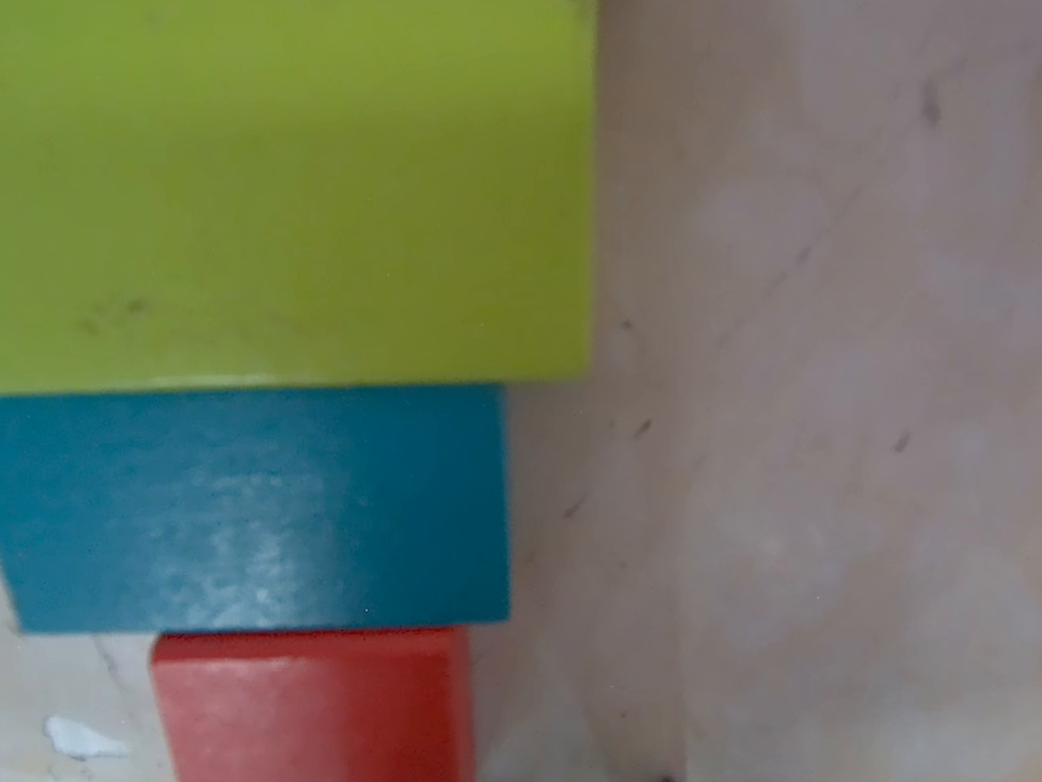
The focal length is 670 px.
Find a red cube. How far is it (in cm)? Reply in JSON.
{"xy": [324, 753], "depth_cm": 7.0}
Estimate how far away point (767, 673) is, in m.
0.086
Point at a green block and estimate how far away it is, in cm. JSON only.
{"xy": [188, 165], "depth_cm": 5.1}
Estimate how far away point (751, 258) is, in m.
0.068
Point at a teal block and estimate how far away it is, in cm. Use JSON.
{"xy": [241, 510], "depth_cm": 6.2}
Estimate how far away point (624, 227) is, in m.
0.066
